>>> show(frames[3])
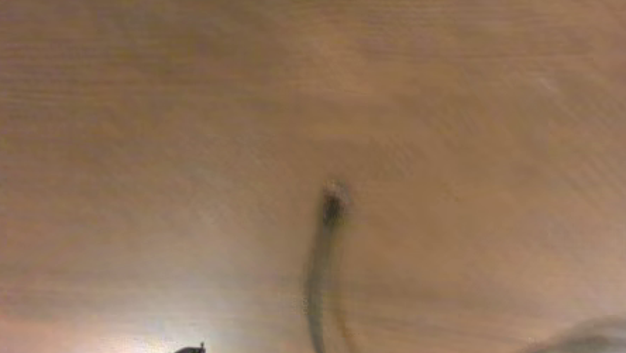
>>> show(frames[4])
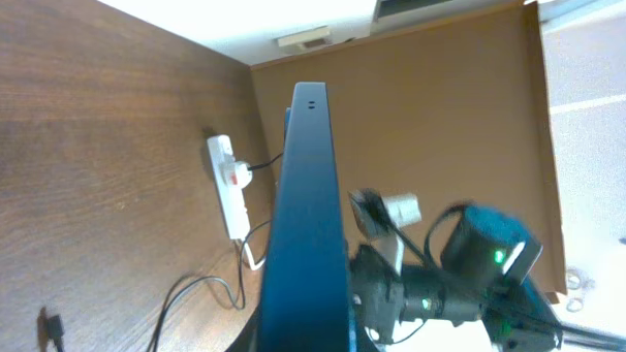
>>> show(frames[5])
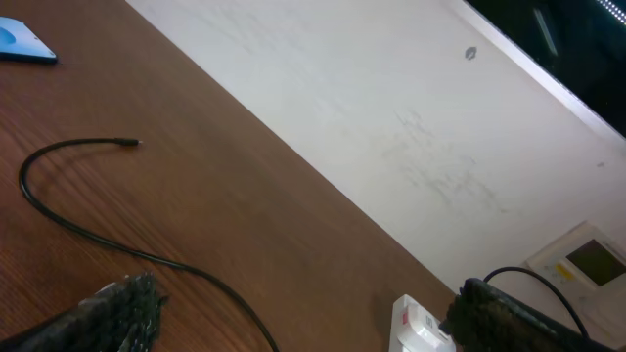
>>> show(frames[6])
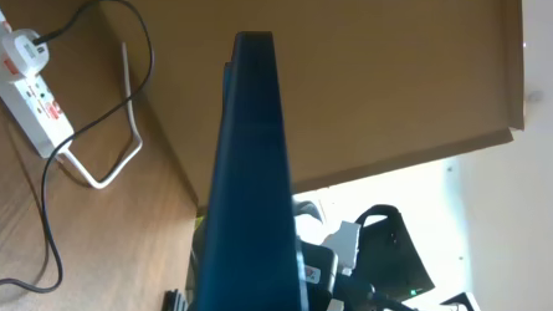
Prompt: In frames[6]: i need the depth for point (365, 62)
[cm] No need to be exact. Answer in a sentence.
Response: The camera sees point (365, 62) at a depth of 87 centimeters.

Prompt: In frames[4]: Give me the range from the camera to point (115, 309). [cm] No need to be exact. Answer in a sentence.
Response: The depth at point (115, 309) is 35 centimeters.

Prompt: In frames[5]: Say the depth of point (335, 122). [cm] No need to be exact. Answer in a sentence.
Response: Measured from the camera, point (335, 122) is 61 centimeters away.

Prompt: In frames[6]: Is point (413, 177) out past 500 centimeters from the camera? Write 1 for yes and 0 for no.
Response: 0

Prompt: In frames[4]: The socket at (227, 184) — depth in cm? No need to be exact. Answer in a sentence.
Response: The depth of the socket at (227, 184) is 64 centimeters.

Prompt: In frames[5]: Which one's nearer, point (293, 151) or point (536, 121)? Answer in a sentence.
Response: Of point (293, 151) and point (536, 121), the lower depth value goes to point (536, 121).

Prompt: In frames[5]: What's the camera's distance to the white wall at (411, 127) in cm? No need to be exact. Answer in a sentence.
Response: The white wall at (411, 127) appears at a camera distance of 57 centimeters.

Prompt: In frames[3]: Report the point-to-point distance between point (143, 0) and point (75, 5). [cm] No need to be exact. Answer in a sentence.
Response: The distance from point (143, 0) to point (75, 5) is 6 centimeters.

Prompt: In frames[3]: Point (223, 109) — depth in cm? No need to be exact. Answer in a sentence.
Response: The picture puts point (223, 109) at a depth of 32 centimeters.

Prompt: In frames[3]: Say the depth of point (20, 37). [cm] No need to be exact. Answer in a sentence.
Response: Looking through the camera, point (20, 37) is about 39 centimeters away.

